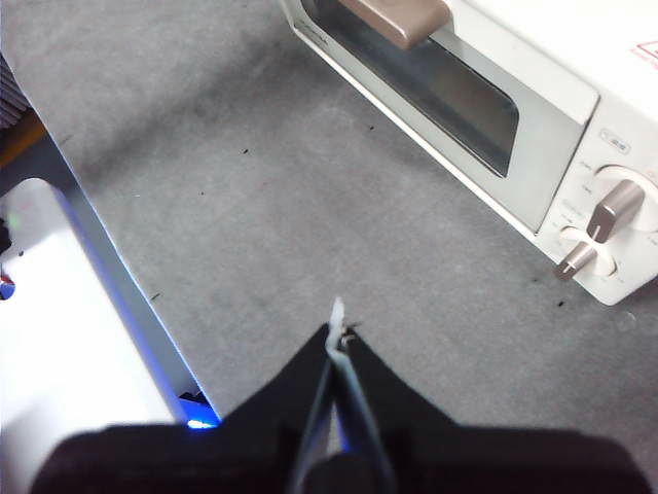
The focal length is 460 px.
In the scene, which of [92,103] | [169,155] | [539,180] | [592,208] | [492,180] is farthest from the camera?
[92,103]

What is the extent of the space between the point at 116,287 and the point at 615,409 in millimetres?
421

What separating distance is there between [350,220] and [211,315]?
0.475ft

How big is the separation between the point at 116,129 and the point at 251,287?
24.3 cm

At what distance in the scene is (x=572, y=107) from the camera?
0.195m

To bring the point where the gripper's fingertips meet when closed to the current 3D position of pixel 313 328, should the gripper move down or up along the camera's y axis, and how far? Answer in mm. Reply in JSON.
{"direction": "down", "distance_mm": 42}

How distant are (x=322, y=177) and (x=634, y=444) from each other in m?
0.306

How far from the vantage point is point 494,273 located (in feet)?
1.178

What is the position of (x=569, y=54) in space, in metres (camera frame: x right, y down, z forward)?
(0.088, -0.073, 0.177)

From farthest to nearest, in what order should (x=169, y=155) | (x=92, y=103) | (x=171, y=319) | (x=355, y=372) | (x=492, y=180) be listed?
(x=92, y=103) → (x=169, y=155) → (x=171, y=319) → (x=492, y=180) → (x=355, y=372)

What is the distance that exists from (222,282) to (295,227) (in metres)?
0.080

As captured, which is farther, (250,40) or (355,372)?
(250,40)

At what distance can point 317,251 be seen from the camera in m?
0.397

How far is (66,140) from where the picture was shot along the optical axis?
1.651 feet

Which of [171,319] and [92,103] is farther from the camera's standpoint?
[92,103]

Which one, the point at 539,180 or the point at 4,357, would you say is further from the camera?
the point at 4,357

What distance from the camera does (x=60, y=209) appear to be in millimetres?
477

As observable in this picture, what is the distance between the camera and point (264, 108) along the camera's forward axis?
46.0 cm

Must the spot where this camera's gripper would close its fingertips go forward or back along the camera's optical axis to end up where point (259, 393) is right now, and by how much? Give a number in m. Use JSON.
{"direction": "back", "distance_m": 0.044}

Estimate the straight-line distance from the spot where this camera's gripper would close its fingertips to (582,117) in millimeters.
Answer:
143

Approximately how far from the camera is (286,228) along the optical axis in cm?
41.1

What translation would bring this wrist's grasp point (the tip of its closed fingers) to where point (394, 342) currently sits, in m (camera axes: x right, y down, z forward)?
(0.044, 0.049, 0.225)

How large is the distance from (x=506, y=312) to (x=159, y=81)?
41.9cm

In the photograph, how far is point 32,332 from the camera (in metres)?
0.432

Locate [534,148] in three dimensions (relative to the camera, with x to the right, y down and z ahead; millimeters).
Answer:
(103, -51, 245)

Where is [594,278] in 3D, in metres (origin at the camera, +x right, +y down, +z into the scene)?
(0.160, 0.020, 0.289)

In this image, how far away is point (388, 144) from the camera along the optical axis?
417mm
